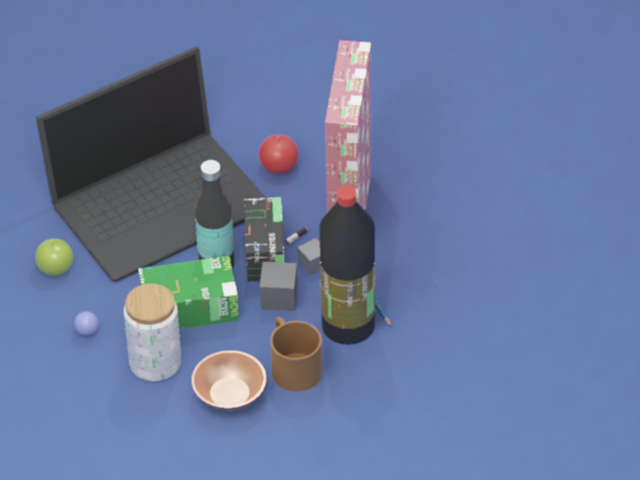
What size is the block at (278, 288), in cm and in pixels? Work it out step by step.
Real span ≈ 7.7 cm
Edges: (278, 262), (278, 309)
Span in the image = 309 − 262 = 47 px
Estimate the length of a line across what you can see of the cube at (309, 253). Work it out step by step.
Real span ≈ 5.0 cm
Edges: (309, 242), (309, 272)
Span in the image = 272 − 242 = 30 px
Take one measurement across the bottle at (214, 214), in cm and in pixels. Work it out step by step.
Real span ≈ 5.7 cm
Edges: (196, 216), (231, 214)
Span in the image = √((231 − 196)² + (216 − 214)²) = 35 px
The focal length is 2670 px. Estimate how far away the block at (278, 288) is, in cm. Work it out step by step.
Depth = focal length × real span / span in the image = 2670 × 7.7 / 47 = 437.4 cm
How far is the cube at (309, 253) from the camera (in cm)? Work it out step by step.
Depth = focal length × real span / span in the image = 2670 × 5.0 / 30 = 445.0 cm
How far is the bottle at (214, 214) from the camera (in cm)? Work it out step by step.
Depth = focal length × real span / span in the image = 2670 × 5.7 / 35 = 434.8 cm
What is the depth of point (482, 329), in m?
4.376
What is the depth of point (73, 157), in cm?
453.2
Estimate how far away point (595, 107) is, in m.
4.727
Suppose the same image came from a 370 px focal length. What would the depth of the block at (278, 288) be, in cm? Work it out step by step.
Depth = focal length × real span / span in the image = 370 × 7.7 / 47 = 60.6 cm
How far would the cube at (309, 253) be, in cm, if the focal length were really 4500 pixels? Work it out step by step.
Depth = focal length × real span / span in the image = 4500 × 5.0 / 30 = 750.0 cm
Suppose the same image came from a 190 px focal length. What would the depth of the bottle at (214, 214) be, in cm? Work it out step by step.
Depth = focal length × real span / span in the image = 190 × 5.7 / 35 = 30.9 cm
